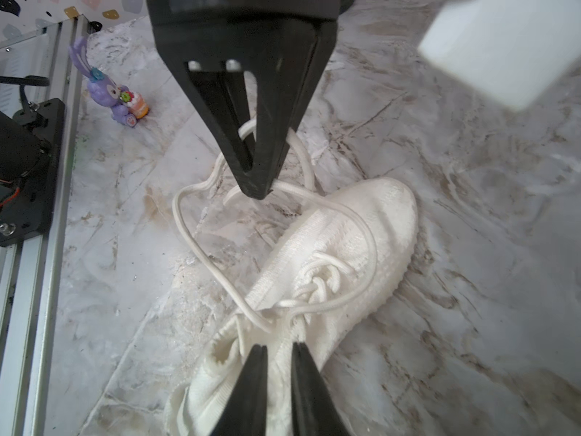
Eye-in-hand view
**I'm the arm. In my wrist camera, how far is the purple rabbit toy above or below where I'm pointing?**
0.082 m up.

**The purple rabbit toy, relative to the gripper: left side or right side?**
Left.

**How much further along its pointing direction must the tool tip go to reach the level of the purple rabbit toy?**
0.246 m.

